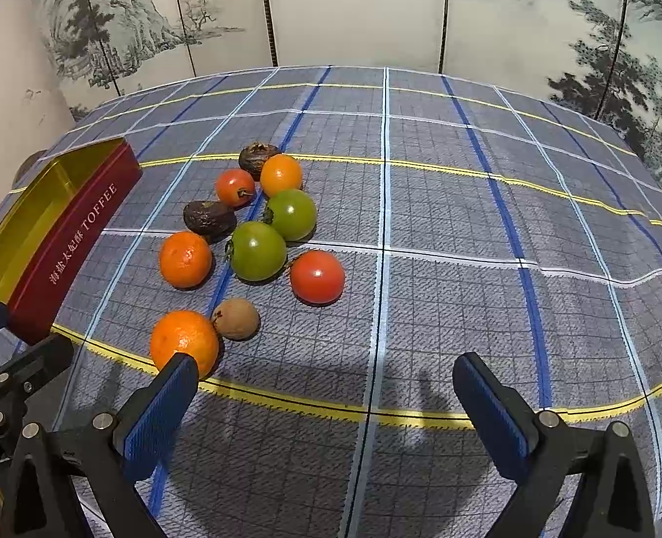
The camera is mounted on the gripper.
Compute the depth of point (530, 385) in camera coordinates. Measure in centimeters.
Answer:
approx. 14.1 centimeters
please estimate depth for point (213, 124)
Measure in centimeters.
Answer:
approx. 34.6 centimeters
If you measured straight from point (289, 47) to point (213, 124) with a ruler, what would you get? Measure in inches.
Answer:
approx. 23.5 inches
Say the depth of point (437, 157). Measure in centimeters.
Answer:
approx. 27.4 centimeters
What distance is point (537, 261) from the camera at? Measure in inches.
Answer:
approx. 7.6 inches
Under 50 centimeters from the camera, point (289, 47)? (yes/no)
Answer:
no
